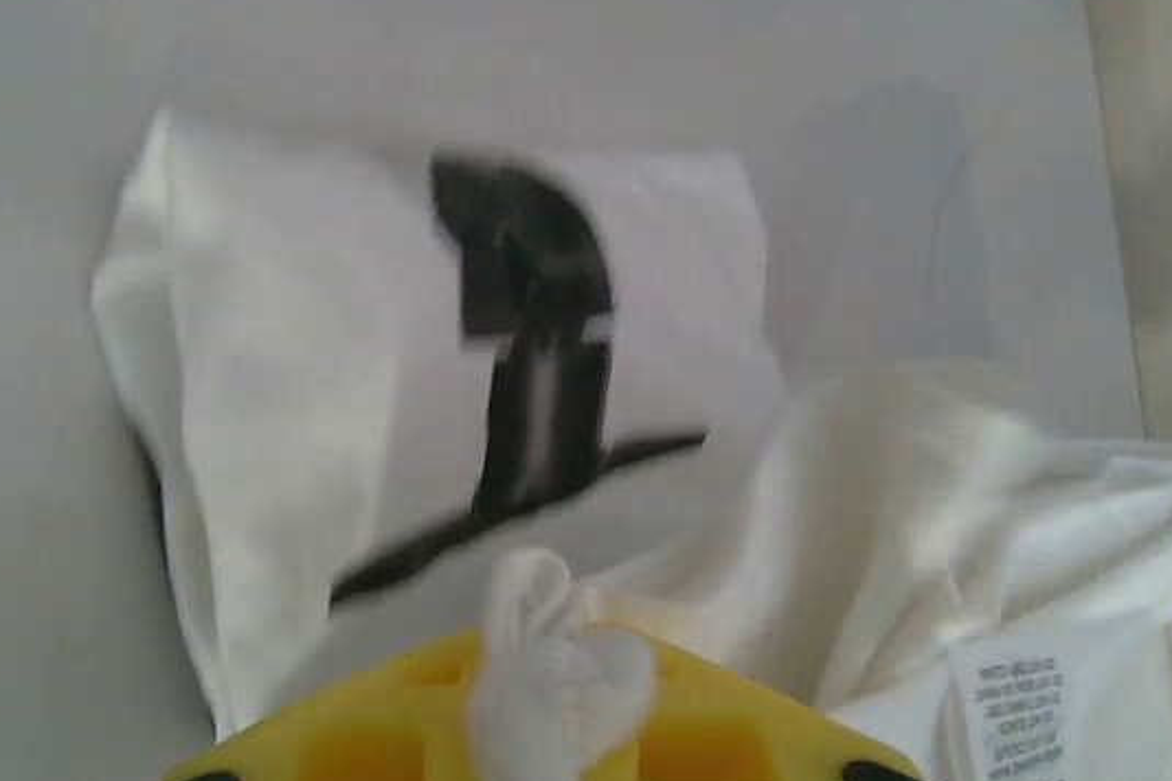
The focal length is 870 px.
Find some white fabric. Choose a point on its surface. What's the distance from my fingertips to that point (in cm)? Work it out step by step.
Where the fingertips would meet: at (542, 675), depth ≈ 9.4 cm
White fabric: at (562, 689), depth ≈ 7.2 cm
Forward = object depth − fingertip depth = 7.2 − 9.4 = -2.2 cm
Right of the fingertips ≈ 0.1 cm
Down from the fingertips ≈ -0.7 cm
Straight-line distance = √(forward² + right² + down²) = √((-2.2)² + 0.1² + (-0.7)²) = 2.3 cm
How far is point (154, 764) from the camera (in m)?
0.168
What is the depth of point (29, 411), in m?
0.160
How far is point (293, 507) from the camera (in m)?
0.167
